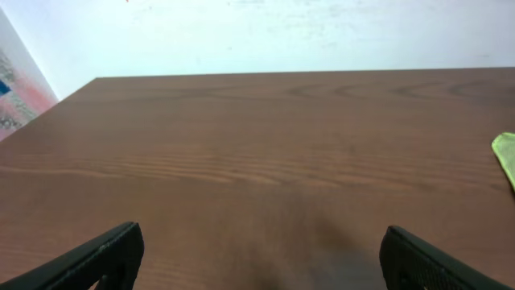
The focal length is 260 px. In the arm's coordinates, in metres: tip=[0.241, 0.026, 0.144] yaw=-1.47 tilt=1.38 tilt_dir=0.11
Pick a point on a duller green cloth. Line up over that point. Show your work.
Duller green cloth: pixel (503, 144)
Spot straight below the gripper: below the picture
Gap right in the picture: about 0.314 m
Gap up in the picture: about 0.221 m
Picture right, in the arm's axes = (cos(yaw), sin(yaw)) = (cos(-1.47), sin(-1.47)) = (0.101, -0.995)
Picture up, in the arm's axes = (-sin(yaw), cos(yaw)) = (0.995, 0.101)
Move = gap right * picture right + gap up * picture up = 0.314 * (0.101, -0.995) + 0.221 * (0.995, 0.101) = (0.252, -0.290) m
Goal = tip + move = (0.241, 0.026) + (0.252, -0.290) = (0.493, -0.264) m
Length of the move = sqrt(0.252^2 + (-0.290)^2) = 0.384 m
Lined up before moving (within 0.02 m)? 0.384 >= 0.02, so no
